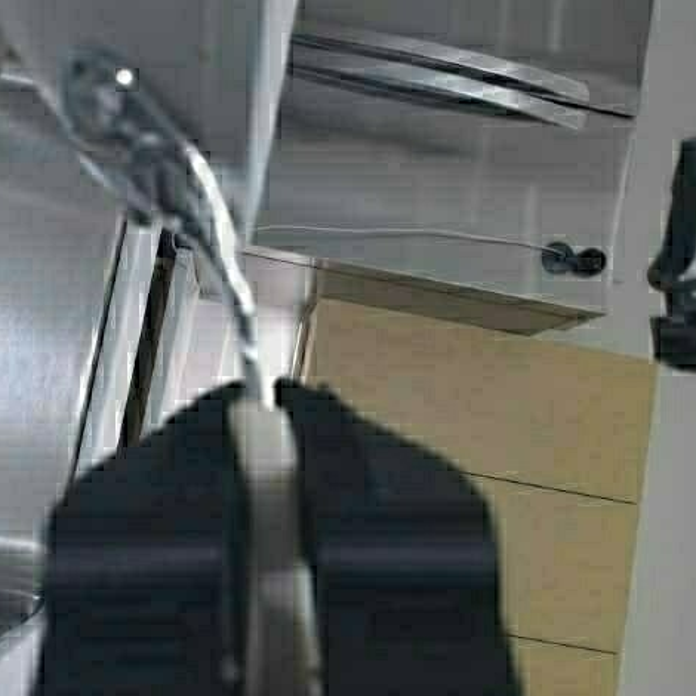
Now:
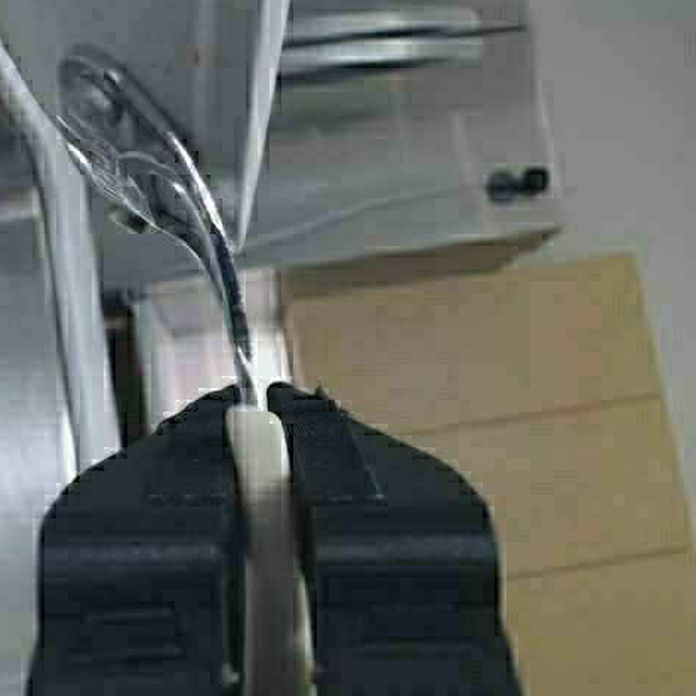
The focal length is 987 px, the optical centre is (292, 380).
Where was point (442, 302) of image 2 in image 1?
[463, 349]
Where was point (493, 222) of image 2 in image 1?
[538, 288]
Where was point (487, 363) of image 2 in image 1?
[487, 420]
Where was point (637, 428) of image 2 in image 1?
[608, 527]
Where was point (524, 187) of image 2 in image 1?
[578, 268]
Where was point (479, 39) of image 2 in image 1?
[581, 113]
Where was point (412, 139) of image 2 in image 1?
[486, 185]
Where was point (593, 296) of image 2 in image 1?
[607, 390]
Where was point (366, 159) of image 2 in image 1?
[437, 189]
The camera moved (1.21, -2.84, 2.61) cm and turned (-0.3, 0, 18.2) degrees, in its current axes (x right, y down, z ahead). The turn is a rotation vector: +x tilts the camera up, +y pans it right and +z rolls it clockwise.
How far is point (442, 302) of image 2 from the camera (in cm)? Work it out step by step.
Match in image 1: (463, 349)
Lens distortion: small
With the camera's turn undone = (463, 349) rotated by (0.3, 0, -18.2) degrees = (444, 292)
Parallax in y = 292 - 302 = -10 px
Pixels from centre = 292 - 380 = -88 px
Depth = (focal length * move down - pixels from centre * move ahead) / parallax = (987 * (-2.84) - (-88) * 2.61) / (-10) = (-2803.08 - (-229.68)) / (-10) = -2573.4 / (-10) = 257.3 cm
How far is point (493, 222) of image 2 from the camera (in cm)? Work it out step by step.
Match in image 1: (538, 288)
Lens distortion: small
With the camera's turn undone = (538, 288) rotated by (0.3, 0, -18.2) degrees = (496, 211)
Parallax in y = 211 - 222 = -11 px
Pixels from centre = 211 - 380 = -169 px
Depth = (focal length * move down - pixels from centre * move ahead) / parallax = (987 * (-2.84) - (-169) * 2.61) / (-11) = (-2803.08 - (-441.09)) / (-11) = -2361.99 / (-11) = 214.7 cm
